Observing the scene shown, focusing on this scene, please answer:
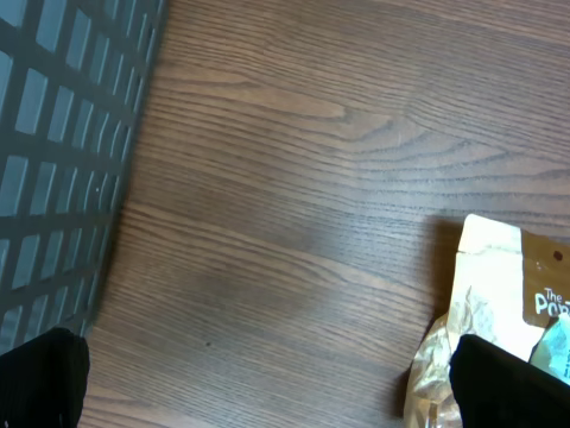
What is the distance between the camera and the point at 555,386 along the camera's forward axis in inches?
2.73

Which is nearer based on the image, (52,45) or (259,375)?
(52,45)

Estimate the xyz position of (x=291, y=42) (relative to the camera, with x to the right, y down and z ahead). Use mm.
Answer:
(5, -139, 313)

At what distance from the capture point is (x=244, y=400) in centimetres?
31.8

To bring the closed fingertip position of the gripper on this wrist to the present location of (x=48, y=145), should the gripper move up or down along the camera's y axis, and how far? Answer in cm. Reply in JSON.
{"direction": "up", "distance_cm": 6.7}

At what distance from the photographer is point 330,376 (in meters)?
0.316

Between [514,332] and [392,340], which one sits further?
[392,340]

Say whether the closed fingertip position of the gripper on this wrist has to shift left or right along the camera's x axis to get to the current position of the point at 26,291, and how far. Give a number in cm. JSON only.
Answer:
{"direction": "left", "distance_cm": 12.4}

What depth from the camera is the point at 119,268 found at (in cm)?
31.8

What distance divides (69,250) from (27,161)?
79mm

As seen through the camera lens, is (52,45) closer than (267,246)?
Yes

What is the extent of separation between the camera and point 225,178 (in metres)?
0.315

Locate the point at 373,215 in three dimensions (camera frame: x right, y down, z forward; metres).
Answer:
(0.070, 0.001, 0.314)

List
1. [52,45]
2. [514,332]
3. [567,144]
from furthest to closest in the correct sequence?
[567,144]
[514,332]
[52,45]

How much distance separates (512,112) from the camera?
0.311 m

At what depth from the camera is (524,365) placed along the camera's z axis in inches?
3.03

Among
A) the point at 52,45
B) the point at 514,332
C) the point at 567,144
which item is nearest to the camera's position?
the point at 52,45

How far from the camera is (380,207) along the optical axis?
0.314 m

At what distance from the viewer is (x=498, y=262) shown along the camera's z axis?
0.876ft

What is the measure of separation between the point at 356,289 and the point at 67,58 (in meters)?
0.251

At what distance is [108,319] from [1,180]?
0.201 meters

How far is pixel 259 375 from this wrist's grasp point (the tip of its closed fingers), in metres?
0.244

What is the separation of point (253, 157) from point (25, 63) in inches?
7.25

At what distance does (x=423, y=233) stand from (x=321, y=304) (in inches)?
3.92

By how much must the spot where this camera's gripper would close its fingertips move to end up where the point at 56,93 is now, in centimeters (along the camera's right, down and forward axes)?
(-10.2, -9.1, 8.1)

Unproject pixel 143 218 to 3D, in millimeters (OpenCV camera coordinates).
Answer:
(-119, 3, 317)

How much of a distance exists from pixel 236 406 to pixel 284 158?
0.209m
